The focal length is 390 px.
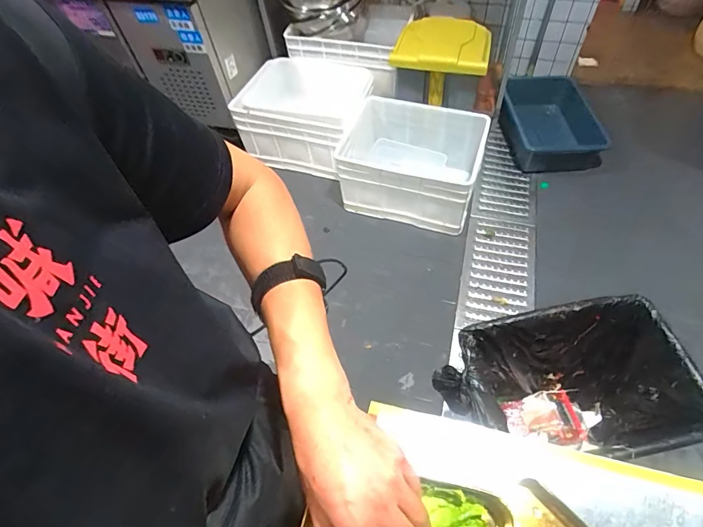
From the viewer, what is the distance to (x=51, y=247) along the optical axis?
0.206 meters

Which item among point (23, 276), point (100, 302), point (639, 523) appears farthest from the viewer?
point (639, 523)

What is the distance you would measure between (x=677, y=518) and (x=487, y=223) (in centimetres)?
146.7

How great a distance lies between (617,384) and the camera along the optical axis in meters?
0.975

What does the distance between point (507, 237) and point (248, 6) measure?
1.868 m

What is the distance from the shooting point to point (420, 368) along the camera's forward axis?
58.34 inches

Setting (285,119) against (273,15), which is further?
(273,15)

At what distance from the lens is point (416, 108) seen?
1.810 m

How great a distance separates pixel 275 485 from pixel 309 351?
5.28 inches

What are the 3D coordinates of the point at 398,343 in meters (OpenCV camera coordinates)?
(0.190, 0.315, 1.539)

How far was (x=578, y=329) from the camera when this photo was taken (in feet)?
2.903

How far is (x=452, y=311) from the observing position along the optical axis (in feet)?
5.175

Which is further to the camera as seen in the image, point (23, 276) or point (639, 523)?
point (639, 523)

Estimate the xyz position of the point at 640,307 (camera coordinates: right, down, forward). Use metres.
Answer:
(0.662, 0.100, 0.849)

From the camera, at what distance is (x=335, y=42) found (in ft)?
6.649

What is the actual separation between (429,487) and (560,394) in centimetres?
92.4

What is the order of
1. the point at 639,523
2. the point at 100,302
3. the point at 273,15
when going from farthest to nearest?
the point at 273,15
the point at 639,523
the point at 100,302

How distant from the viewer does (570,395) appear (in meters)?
1.069

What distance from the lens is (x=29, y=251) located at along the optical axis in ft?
0.634

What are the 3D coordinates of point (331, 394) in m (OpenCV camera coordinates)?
(-0.015, 0.107, 0.322)

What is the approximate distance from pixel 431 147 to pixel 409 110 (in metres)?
0.199

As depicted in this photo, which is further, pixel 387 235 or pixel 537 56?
pixel 537 56

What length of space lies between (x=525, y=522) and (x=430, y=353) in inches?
39.27
